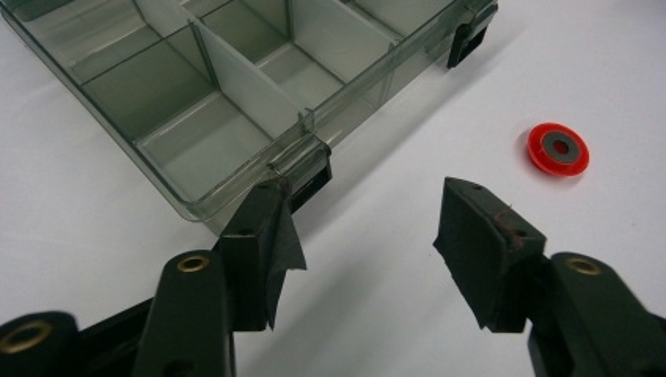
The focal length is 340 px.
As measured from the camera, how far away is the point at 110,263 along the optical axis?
133mm

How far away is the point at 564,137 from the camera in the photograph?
6.34 inches

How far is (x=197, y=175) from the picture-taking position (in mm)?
149

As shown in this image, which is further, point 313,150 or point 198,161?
point 198,161

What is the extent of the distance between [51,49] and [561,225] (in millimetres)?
262

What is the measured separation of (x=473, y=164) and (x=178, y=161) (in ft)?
0.45

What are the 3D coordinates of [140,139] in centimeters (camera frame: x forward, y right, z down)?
(15.2, -8.7, -2.2)

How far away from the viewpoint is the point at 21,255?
0.434ft

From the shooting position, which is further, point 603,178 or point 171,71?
point 603,178

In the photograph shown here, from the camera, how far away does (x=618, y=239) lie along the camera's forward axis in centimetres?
15.1

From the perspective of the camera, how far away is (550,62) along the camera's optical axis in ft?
0.63

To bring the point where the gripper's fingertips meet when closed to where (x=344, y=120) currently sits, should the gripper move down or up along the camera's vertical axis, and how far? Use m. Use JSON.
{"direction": "up", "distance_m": 0.035}

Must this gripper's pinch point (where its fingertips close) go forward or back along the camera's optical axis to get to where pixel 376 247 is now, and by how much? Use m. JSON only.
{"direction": "forward", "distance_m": 0.029}

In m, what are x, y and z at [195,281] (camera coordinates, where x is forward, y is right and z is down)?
(0.061, -0.025, 0.017)

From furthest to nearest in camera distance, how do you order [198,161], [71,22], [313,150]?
1. [71,22]
2. [198,161]
3. [313,150]

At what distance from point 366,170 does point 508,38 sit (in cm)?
12.5

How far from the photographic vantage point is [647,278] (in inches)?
5.68

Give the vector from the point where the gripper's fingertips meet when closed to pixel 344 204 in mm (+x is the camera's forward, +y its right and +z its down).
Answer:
(35, -5, 0)

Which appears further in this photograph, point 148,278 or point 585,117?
point 585,117

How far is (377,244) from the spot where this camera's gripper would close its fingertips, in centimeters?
3.4

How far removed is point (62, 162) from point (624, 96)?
284 millimetres

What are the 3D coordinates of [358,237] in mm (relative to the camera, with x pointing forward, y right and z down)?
(143, 11, 21)

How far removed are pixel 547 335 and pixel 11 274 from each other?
17.6 centimetres

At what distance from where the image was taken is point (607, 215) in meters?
0.15

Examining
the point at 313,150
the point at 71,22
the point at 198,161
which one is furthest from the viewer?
the point at 71,22

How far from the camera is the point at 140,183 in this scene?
0.15m

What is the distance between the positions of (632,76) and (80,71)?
0.30 metres
